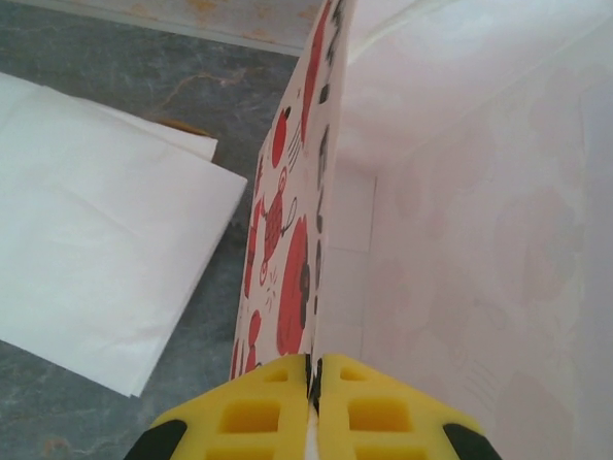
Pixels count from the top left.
how far away is point column 195, row 268 from the camera in this shot
About 341mm.
how far away is point column 99, row 450 from the camera in this shot
About 347mm.
how far away is point column 362, row 185 from the camera in this shot
About 392mm.
how far away is point column 174, row 201 from the camera in this shot
About 352mm.
how far away is point column 199, row 245 from the camera in this shot
About 346mm.
how far away is point column 29, row 339 from the camera in this shot
About 306mm.
Is point column 224, row 43 out past 1100mm from the camera? True or false?
False.
